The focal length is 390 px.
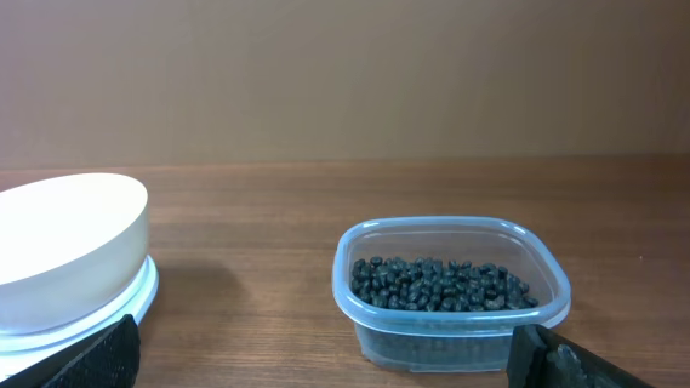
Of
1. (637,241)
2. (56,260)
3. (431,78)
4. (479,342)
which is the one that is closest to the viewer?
(479,342)

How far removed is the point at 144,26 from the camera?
0.537 meters

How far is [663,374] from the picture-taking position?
290mm

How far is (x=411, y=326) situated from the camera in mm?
245

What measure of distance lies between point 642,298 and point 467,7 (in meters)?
0.391

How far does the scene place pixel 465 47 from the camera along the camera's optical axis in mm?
548

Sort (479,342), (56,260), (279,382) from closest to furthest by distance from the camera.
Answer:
(479,342) < (279,382) < (56,260)

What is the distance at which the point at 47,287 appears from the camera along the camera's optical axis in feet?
0.826

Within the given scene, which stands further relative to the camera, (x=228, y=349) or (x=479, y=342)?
(x=228, y=349)

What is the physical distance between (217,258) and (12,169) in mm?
499

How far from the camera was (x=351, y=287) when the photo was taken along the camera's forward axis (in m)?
0.296

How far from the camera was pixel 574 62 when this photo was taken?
1.827ft

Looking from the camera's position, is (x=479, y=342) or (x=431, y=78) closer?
(x=479, y=342)

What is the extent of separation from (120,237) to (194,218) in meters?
0.211

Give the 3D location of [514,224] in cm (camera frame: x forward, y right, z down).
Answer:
(32.7, 13.9, 2.6)

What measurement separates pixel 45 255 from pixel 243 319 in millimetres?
200

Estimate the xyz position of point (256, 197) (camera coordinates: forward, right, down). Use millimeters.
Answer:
(537, -122, 4)

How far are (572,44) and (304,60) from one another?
0.368 m

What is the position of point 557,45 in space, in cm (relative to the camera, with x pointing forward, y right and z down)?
(54.6, 28.9, -20.3)

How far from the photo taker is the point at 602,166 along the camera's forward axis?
0.591m

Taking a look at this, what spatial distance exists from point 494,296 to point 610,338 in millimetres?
120

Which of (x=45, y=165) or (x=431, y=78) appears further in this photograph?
(x=45, y=165)

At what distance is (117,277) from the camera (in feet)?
0.965
